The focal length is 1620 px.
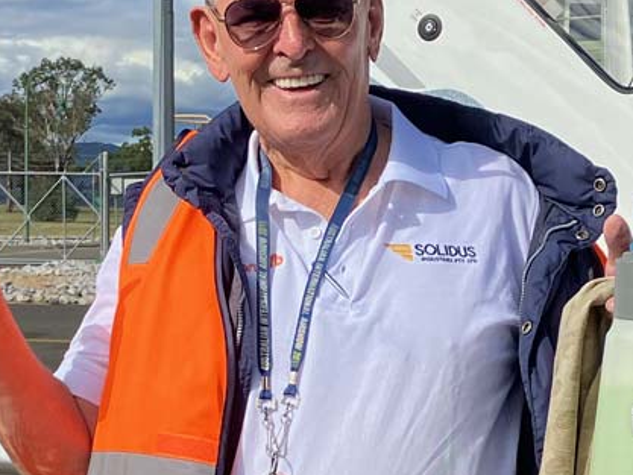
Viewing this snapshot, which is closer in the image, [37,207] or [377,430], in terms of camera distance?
[377,430]

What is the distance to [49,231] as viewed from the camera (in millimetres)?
29500

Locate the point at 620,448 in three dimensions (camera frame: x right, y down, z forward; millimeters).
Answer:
(339, 235, 1783)

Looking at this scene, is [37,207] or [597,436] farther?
[37,207]

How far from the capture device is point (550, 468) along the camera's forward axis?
6.32 ft

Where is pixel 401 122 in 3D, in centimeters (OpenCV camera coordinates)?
(11, -15, 215)

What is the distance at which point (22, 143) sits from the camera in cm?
7552

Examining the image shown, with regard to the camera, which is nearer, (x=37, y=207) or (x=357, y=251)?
(x=357, y=251)

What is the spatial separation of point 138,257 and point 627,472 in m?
0.68

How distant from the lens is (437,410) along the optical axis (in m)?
1.96

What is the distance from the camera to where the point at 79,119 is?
233 feet

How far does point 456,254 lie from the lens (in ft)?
6.66

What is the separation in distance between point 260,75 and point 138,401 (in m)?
0.43

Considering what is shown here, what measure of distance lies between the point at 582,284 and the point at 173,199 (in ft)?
1.75

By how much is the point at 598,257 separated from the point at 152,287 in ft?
1.87

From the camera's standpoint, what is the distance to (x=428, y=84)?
4.42m

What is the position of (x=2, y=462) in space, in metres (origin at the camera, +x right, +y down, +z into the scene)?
(-0.81, 0.58, 4.18)

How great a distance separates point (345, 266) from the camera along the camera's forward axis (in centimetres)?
202

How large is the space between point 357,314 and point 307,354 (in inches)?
3.1

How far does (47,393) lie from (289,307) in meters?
0.33

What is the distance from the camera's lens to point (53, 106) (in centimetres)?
7228
